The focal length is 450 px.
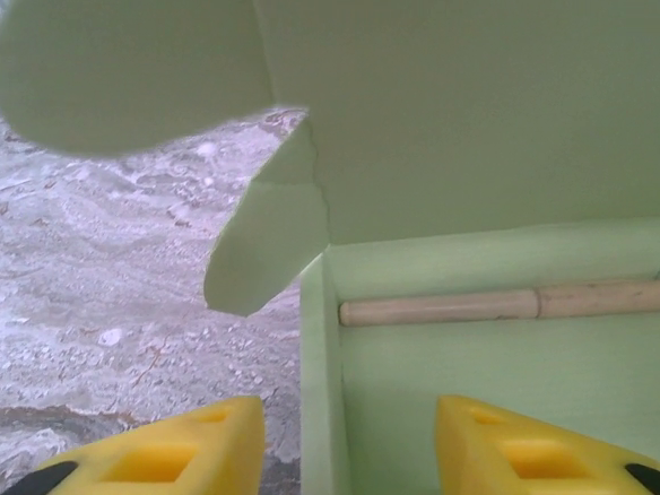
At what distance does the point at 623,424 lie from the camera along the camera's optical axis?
0.475ft

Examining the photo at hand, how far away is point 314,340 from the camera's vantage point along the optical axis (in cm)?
13.1

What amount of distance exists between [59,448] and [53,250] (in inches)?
5.22

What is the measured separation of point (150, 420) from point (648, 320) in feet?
0.65

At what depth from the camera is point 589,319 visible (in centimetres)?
17.5

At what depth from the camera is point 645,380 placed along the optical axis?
15.5cm

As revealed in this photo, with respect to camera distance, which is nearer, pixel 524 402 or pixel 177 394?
pixel 524 402

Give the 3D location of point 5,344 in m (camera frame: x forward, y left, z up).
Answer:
(0.208, 0.152, -0.045)

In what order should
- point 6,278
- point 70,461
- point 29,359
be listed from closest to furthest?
point 70,461 → point 29,359 → point 6,278

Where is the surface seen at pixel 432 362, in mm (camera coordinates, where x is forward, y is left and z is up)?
(170, -40, -45)

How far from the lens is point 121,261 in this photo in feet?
0.80

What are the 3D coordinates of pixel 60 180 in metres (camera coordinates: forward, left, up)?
(0.323, 0.194, 0.048)

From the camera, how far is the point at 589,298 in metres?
0.17

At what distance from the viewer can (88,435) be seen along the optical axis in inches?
6.62

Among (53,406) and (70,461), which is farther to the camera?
(53,406)

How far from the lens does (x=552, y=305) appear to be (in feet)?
0.56

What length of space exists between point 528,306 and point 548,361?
0.85 inches

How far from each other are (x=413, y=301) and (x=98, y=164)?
10.72 inches

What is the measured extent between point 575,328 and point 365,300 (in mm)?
85

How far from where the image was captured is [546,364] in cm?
16.4

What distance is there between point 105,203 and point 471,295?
0.780 feet

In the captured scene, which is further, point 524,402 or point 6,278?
point 6,278

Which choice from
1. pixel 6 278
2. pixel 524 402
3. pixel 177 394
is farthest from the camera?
pixel 6 278
